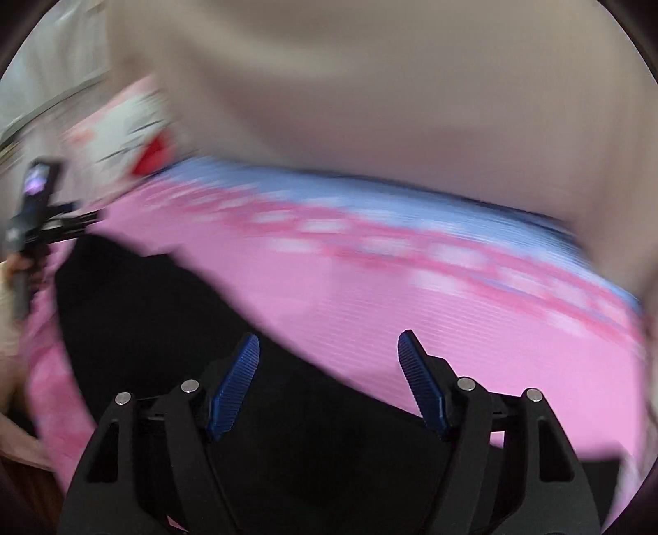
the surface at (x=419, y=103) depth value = 218 mm
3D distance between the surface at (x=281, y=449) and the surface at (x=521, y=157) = 372 mm
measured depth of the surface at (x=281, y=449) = 146 mm
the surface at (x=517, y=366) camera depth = 179 mm
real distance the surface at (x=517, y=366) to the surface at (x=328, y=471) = 194 mm
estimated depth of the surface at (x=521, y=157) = 209 mm
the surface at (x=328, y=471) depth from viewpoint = 134 mm
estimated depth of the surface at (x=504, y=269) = 264 mm
